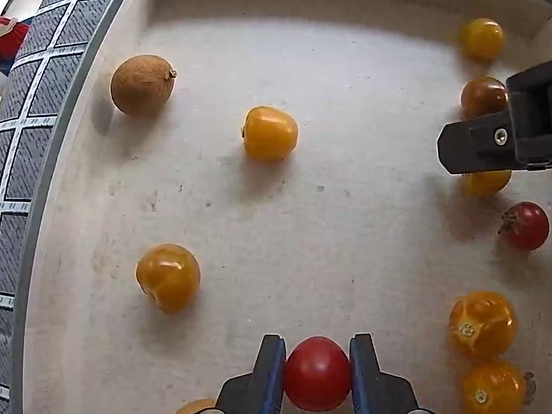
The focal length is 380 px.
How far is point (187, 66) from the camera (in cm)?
14.7
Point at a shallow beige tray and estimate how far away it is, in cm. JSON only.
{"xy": [345, 239], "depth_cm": 13.8}
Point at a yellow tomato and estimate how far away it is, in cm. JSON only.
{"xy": [483, 321], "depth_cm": 11.6}
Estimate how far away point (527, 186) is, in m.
0.147
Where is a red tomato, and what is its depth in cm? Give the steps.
Pixel: (317, 368)
Opposite edges: (316, 336), (316, 411)
Size in the image = 411 - 336 = 75 px
Actual size: about 2.3 cm
Depth = focal length * actual size / size in the image = 380 * 2.3 / 75 = 11.7 cm
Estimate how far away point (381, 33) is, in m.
0.155
